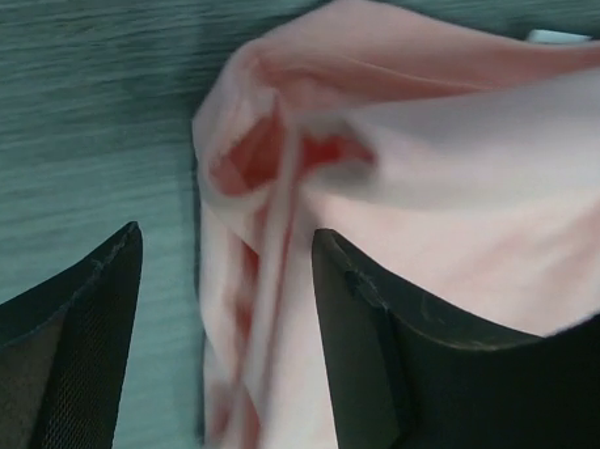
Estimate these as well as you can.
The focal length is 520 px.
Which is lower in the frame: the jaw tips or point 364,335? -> point 364,335
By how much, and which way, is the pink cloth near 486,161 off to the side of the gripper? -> right 7.6 centimetres
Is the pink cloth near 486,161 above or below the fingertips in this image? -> above
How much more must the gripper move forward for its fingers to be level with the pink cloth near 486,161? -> approx. 1.7 centimetres
